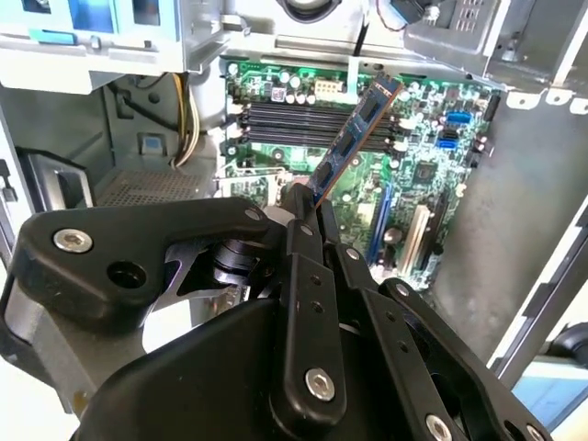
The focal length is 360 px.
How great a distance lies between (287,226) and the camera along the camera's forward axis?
0.127 meters

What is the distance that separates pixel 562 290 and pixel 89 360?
279mm

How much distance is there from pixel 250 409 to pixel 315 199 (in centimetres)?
10.2

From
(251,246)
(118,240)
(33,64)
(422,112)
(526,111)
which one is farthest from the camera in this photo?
(422,112)

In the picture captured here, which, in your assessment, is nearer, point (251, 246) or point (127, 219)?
point (127, 219)

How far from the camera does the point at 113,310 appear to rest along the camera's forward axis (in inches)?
2.49

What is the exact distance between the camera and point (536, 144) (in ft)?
0.926

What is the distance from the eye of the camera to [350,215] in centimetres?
38.3

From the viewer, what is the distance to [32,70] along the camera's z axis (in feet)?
0.546

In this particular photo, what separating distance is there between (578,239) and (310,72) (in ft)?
0.746

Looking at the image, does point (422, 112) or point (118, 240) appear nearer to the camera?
point (118, 240)

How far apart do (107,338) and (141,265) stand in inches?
0.58

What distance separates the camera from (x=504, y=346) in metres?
0.275

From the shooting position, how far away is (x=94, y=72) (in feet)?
0.570

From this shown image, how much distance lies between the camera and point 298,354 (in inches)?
2.61

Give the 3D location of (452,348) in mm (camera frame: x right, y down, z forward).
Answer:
(43, 35, 97)

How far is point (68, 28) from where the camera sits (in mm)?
150

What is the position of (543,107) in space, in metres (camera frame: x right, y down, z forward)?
(0.192, -0.086, 0.276)

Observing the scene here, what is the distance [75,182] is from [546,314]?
315mm

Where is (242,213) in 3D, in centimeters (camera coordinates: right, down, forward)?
(-1.5, -0.2, 10.9)

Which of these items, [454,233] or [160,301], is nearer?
[160,301]

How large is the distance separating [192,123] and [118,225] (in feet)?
0.880

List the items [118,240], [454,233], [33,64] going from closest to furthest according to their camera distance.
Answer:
[118,240] < [33,64] < [454,233]
